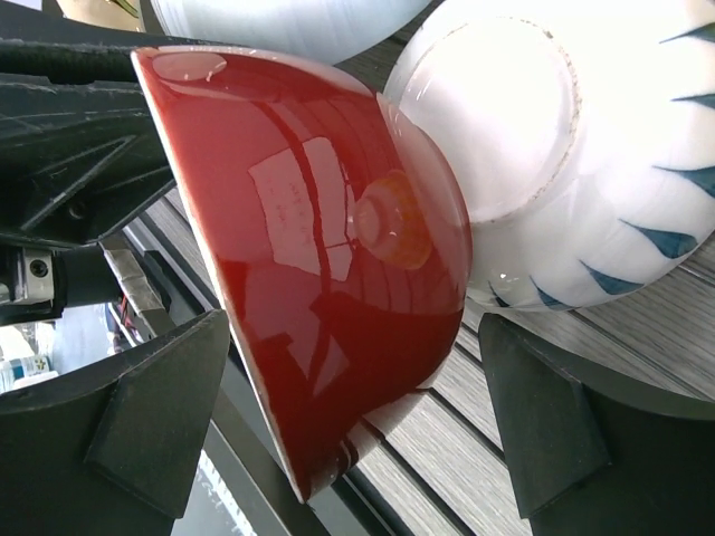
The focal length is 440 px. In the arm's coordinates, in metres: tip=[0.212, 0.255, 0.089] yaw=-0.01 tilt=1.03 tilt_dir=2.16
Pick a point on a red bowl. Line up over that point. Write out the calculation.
Red bowl: at (326, 209)
Going straight down, the gripper lands at: (464, 296)
Offset right in the picture: about 0.038 m, ignoring height (the point only appears left of the landing spot because of the viewpoint)
Offset up in the picture: about 0.035 m
Picture right, in the arm's axes = (cos(yaw), sin(yaw)) = (cos(-0.01), sin(-0.01)) = (1.000, -0.010)
Picture up, in the arm's axes = (-sin(yaw), cos(yaw)) = (0.010, 1.000)
Move = offset right * picture right + offset up * picture up = 0.038 * (1.000, -0.010) + 0.035 * (0.010, 1.000) = (0.038, 0.035) m
New position = tip + move = (0.212, 0.255) + (0.038, 0.035) = (0.250, 0.290) m
Distance to move = sqrt(0.038^2 + 0.035^2) = 0.052 m
Lined up before moving (within 0.02 m)? 0.052 >= 0.02, so no
